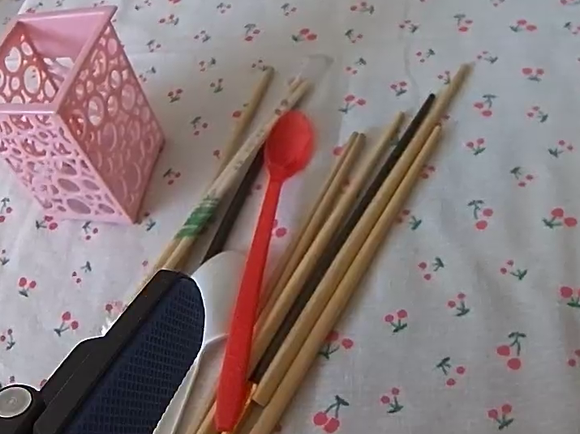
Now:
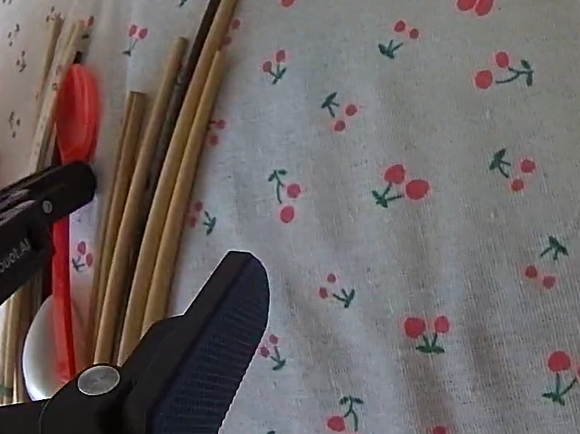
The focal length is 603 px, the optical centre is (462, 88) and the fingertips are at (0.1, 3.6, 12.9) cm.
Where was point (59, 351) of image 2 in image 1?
[246, 290]
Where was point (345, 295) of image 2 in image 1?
[519, 273]
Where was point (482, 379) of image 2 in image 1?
out of view
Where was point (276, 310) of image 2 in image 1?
[467, 278]
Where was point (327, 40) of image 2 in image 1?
[514, 140]
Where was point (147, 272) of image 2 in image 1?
[356, 244]
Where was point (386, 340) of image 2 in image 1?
[546, 299]
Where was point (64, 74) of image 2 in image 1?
[285, 112]
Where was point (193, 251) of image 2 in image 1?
[398, 238]
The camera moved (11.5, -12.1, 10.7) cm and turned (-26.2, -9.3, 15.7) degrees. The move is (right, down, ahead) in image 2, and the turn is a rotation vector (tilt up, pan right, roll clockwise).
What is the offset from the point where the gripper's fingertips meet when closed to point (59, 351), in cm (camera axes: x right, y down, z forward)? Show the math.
In image 1: (246, 290)
Lens distortion: too large to triangulate
Depth by eye ≈ 18.6 cm
Right of the camera ≈ -16.3 cm
Down from the camera ≈ 10.7 cm
Offset = (right, down, depth) - fingertips = (-16.3, 10.7, 18.6) - (0.1, 3.6, 12.9) = (-16.4, 7.1, 5.7) cm
Between the fingers? no
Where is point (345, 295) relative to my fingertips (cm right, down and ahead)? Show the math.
In image 1: (519, 273)
Lens distortion: significant, but it mostly cancels in the depth
Corrected for the turn = (519, 273) rotated by (26.2, 9.3, -15.7) degrees = (628, -41)
Disparity in y = -41 - 295 = -336 px
Pixels from centre = -41 - 88 = -129 px
Depth = (focal length · move down - pixels from centre · move ahead) / disparity = (603 · (-12.1) - (-129) · 10.7) / (-336) = (-7296.3 - (-1380.3)) / (-336) = -5916 / (-336) = 17.6 cm
Right of the camera ≈ -3.6 cm
Down from the camera ≈ 6.4 cm
Offset = (right, down, depth) - fingertips = (-3.6, 6.4, 17.6) - (0.1, 3.6, 12.9) = (-3.7, 2.8, 4.7) cm
Between the fingers? no
